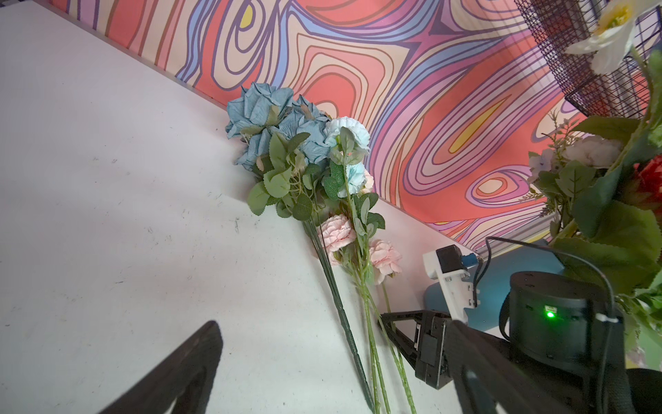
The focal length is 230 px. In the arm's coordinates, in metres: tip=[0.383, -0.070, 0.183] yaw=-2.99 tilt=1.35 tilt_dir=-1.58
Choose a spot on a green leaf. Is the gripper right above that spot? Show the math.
Green leaf: at (302, 210)
Where the gripper would land: (203, 406)
Error right in the picture ≈ 0.039 m
Error up in the picture ≈ 0.188 m
Picture right, in the arm's axes = (cos(yaw), sin(yaw)) = (cos(-2.99), sin(-2.99)) = (-0.989, -0.151)
Picture up, in the arm's axes = (-sin(yaw), cos(yaw)) = (0.151, -0.989)
Move = error right × picture right + error up × picture up = 0.039 × (-0.989, -0.151) + 0.188 × (0.151, -0.989) = (-0.010, -0.192) m
Goal = tip + move = (0.383, -0.070) + (-0.010, -0.192) = (0.373, -0.262) m
Distance to move = √((-0.010)² + (-0.192)²) = 0.192 m
Lined up (within 0.02 m)? 0.192 ≥ 0.02, so no
